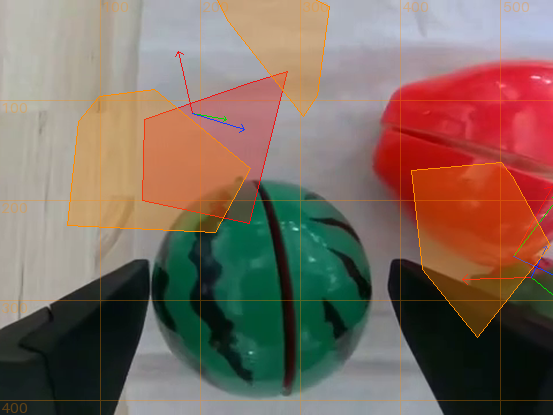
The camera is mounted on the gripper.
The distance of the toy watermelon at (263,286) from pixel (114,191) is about 88 millimetres.
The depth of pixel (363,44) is 154 millimetres.
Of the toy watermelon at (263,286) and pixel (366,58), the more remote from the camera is pixel (366,58).
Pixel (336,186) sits 148 millimetres from the camera.
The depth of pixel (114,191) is 144 millimetres.
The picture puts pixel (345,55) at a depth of 153 millimetres.
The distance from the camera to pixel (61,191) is 143 millimetres.
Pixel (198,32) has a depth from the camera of 151 millimetres.
